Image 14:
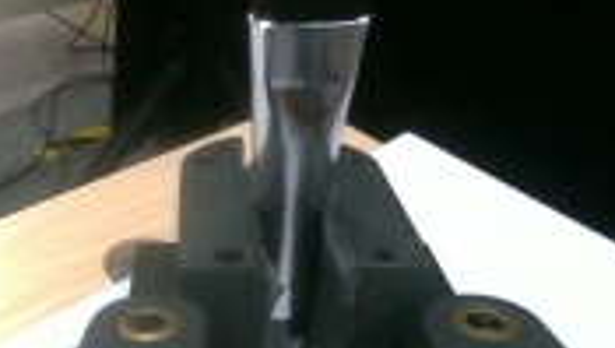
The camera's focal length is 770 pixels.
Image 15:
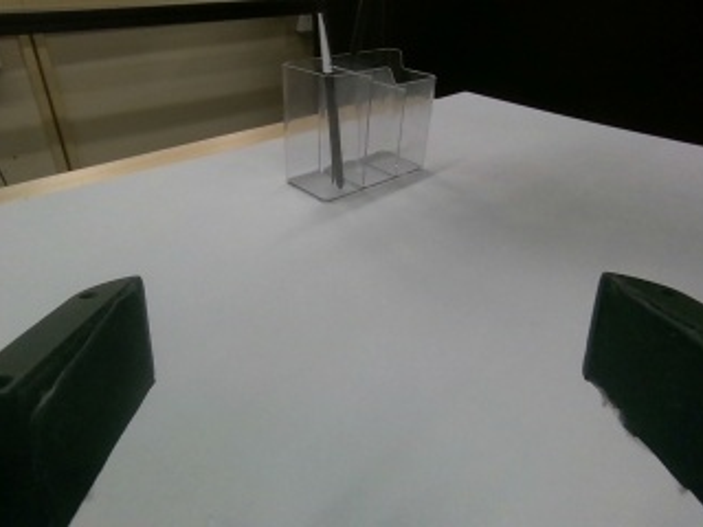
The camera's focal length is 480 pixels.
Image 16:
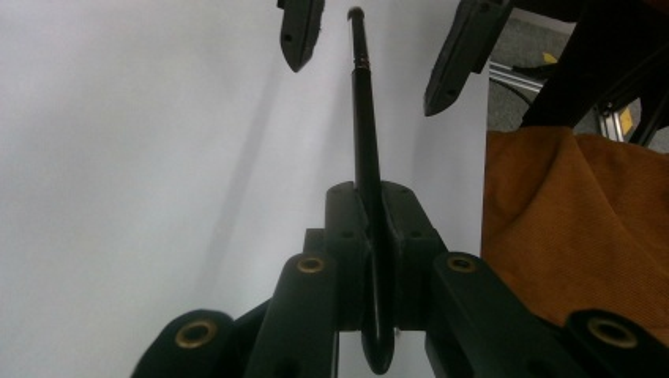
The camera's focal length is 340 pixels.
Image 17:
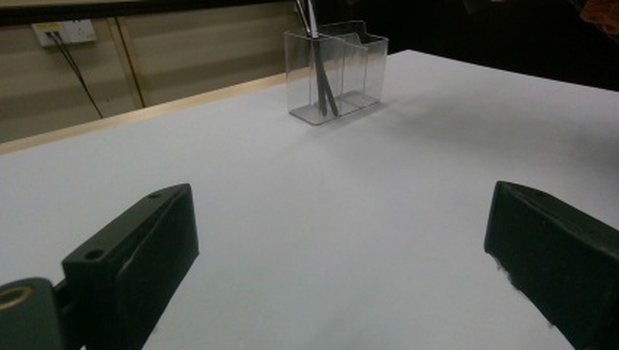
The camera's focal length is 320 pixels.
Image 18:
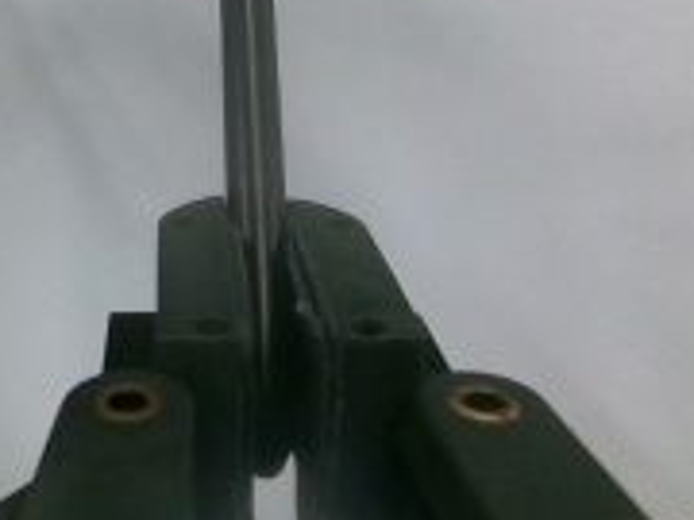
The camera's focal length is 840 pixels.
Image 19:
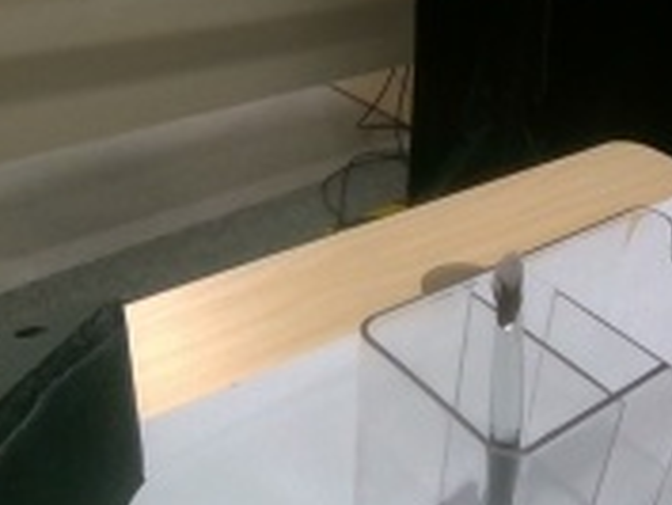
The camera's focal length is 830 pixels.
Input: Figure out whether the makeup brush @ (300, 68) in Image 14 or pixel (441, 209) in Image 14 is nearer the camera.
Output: The makeup brush @ (300, 68) in Image 14
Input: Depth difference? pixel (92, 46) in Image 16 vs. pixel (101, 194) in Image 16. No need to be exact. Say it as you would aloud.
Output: Four centimetres
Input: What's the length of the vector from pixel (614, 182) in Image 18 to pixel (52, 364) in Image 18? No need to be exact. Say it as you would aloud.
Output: Seventeen centimetres
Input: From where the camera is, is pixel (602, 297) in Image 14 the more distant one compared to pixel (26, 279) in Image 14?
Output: Yes
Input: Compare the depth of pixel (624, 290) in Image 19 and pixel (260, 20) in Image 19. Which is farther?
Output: Pixel (260, 20) in Image 19
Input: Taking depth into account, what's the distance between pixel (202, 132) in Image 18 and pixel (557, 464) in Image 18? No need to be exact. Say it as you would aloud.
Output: Twenty-three centimetres
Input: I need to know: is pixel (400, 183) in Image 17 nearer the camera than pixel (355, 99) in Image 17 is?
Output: Yes
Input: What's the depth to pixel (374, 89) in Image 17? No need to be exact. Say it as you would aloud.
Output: Forty-three centimetres
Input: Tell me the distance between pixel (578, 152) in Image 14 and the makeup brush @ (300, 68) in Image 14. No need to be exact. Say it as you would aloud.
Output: One hundred four centimetres
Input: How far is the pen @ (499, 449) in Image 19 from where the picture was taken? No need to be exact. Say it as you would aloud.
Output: Nineteen centimetres
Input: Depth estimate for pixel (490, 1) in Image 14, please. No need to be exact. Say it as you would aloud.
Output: One hundred eight centimetres
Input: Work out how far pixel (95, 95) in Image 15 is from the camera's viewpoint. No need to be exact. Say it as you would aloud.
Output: One hundred thirty-six centimetres
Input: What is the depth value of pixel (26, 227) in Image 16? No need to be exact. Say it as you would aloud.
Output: Sixteen centimetres
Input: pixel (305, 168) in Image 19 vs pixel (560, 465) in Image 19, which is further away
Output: Pixel (305, 168) in Image 19
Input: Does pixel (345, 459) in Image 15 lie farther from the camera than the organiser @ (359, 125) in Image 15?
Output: No
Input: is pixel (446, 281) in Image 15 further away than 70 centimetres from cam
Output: No
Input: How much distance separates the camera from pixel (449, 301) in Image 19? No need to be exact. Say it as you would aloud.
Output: Twenty-four centimetres
